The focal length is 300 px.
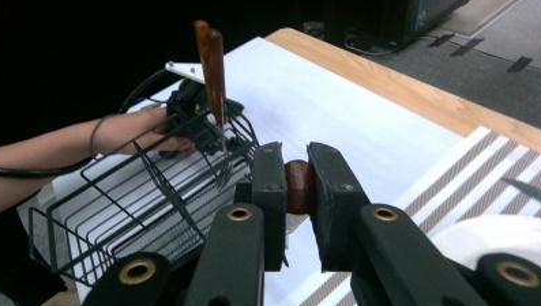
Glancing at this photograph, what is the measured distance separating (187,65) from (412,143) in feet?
1.025

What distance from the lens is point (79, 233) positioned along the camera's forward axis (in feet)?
1.369

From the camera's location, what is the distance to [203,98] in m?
0.398

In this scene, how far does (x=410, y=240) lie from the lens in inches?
2.43

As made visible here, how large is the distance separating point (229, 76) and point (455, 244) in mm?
475

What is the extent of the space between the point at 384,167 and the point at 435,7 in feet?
5.247

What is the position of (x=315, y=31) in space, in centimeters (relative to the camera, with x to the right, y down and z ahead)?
(28.6, -77.2, 187.0)

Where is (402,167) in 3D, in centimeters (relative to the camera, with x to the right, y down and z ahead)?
(16.9, 1.9, 37.7)

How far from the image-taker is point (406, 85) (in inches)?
19.91

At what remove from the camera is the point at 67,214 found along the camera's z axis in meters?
0.446

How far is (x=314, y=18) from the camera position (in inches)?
67.62

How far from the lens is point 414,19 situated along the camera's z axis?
1493 millimetres

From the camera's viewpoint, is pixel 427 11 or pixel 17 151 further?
pixel 427 11

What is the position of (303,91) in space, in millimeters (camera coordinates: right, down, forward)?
(57, -108, 518)

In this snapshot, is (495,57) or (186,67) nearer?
(186,67)

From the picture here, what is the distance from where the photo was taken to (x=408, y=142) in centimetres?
40.1

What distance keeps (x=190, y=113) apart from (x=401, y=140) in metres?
0.291

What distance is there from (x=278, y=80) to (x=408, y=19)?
48.82 inches

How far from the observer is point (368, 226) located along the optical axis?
0.219 feet

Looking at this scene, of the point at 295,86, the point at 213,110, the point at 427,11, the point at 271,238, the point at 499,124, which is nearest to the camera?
the point at 271,238

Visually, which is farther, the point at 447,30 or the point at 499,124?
the point at 447,30

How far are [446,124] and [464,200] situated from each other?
0.467 ft

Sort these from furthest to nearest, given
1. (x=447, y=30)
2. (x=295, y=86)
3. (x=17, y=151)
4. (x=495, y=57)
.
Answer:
(x=447, y=30) > (x=495, y=57) > (x=295, y=86) > (x=17, y=151)
